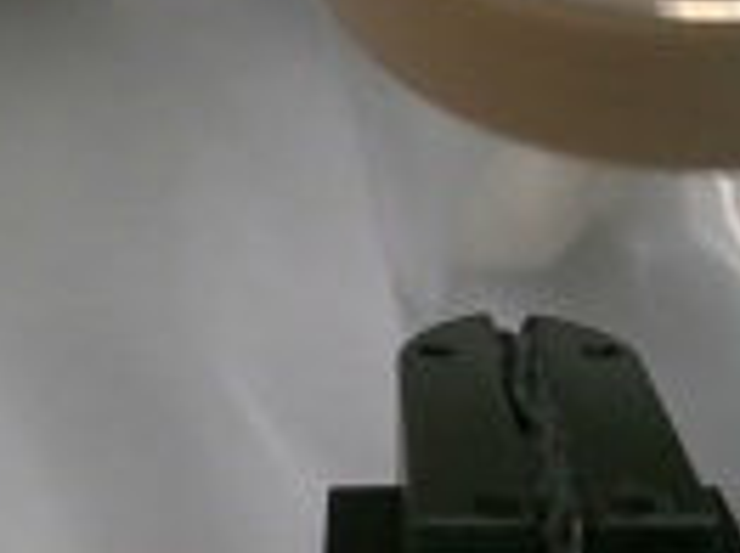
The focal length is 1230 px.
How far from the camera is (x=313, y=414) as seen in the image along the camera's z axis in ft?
0.590

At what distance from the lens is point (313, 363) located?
185 millimetres

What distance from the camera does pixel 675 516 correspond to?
7.5cm

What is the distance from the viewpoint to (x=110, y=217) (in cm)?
20.7

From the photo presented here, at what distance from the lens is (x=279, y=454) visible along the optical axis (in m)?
0.177

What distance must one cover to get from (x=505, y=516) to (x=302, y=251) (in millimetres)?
122

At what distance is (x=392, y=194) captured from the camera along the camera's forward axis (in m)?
0.193

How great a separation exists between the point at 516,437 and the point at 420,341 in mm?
22

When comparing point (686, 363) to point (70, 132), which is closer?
point (686, 363)

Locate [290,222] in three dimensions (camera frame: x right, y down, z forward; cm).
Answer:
(-1.3, -0.9, 20.2)

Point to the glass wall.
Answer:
(737, 301)

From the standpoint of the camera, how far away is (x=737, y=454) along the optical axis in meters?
0.166

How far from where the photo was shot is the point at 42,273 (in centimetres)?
20.2

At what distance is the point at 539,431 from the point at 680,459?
0.012m

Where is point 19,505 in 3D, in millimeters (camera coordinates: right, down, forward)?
(-51, 33, 178)

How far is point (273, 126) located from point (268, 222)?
0.82 inches
